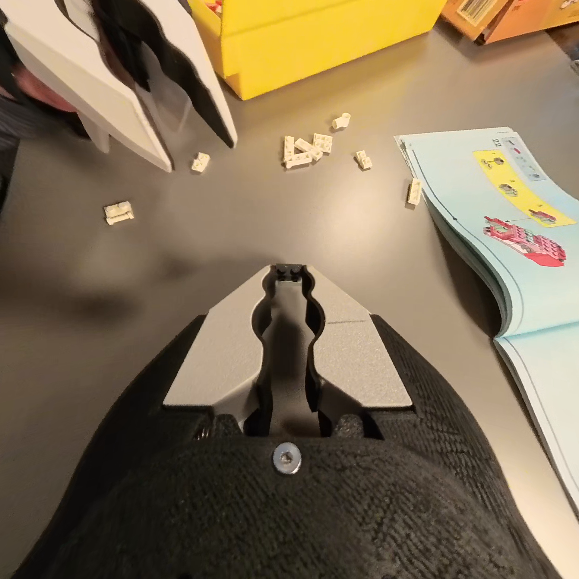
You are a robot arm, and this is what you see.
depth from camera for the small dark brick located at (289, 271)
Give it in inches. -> 6.0 inches
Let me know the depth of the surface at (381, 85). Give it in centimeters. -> 24.8 centimeters
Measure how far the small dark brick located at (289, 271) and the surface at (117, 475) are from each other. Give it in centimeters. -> 11.8 centimeters
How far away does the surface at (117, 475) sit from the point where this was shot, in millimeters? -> 51 millimeters
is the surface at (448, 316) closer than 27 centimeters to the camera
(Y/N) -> Y
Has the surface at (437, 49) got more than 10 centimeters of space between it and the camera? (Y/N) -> Y
